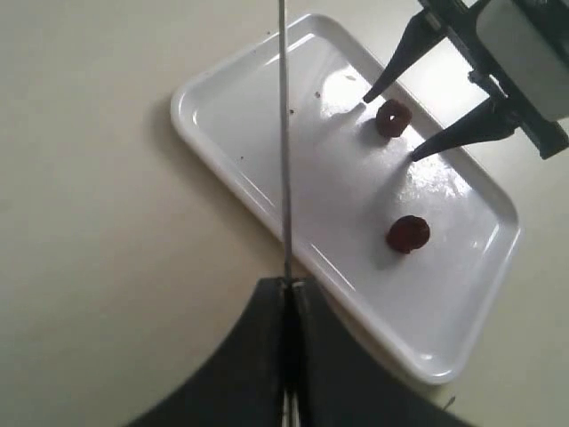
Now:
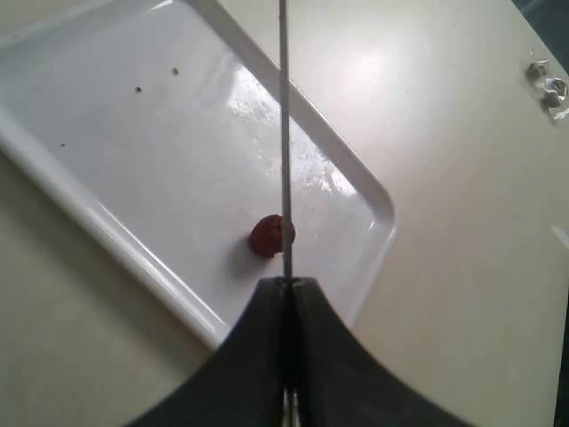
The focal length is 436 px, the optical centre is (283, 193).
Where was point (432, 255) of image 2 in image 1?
[557, 259]
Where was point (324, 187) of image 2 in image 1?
[448, 192]
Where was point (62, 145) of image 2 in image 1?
[242, 157]
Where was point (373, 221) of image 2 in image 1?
[498, 224]
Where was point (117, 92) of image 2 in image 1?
[277, 114]
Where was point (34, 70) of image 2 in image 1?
[219, 100]
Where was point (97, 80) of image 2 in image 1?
[261, 105]
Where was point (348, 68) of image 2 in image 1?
[463, 82]
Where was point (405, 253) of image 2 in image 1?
[530, 255]
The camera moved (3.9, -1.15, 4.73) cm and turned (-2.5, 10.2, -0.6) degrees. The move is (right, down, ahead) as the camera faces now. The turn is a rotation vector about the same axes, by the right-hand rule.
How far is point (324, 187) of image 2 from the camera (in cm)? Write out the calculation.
In image 1: (448, 192)
Lens distortion: small
Without the rotation = (448, 192) rotated by (2.5, -10.2, 0.6) degrees = (364, 175)
Shift in x = 364 - 324 = 40 px
Pixels from centre = 364 - 283 = 81 px
Depth = (focal length * move right - pixels from centre * move ahead) / shift = (436 * 3.9 - 81 * 4.73) / 40 = (1700.4 - 383.13) / 40 = 1317.27 / 40 = 32.9 cm
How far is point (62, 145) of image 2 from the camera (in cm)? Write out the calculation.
In image 1: (242, 157)
Lens distortion: small
Without the rotation = (242, 157) rotated by (2.5, -10.2, 0.6) degrees = (162, 135)
Shift in x = 162 - 62 = 100 px
Pixels from centre = 162 - 283 = -121 px
Depth = (focal length * move right - pixels from centre * move ahead) / shift = (436 * 3.9 - (-121) * 4.73) / 100 = (1700.4 - (-572.33)) / 100 = 2272.73 / 100 = 22.7 cm
